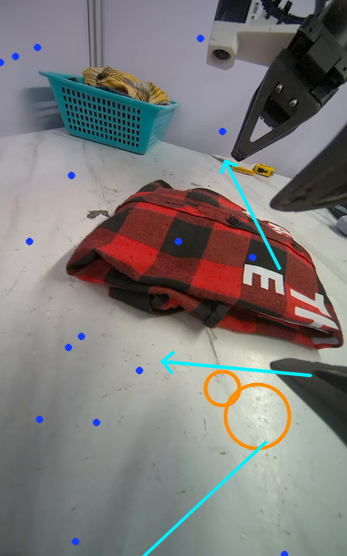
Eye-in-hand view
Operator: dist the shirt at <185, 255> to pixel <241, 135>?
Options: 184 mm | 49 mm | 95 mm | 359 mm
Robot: 184 mm
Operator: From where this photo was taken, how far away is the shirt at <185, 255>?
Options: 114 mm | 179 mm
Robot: 179 mm
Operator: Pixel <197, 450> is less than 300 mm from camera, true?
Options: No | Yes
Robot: Yes
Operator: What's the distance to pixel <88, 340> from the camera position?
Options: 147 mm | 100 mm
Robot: 147 mm
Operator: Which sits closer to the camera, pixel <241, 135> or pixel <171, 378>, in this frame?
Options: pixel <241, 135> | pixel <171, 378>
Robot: pixel <171, 378>
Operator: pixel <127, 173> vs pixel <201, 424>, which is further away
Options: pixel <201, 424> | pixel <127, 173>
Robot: pixel <127, 173>
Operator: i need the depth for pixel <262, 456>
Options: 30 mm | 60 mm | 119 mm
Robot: 119 mm
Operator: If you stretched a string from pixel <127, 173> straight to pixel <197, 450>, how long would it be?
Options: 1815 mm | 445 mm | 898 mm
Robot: 445 mm
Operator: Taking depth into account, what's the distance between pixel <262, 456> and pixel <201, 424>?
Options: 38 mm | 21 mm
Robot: 38 mm
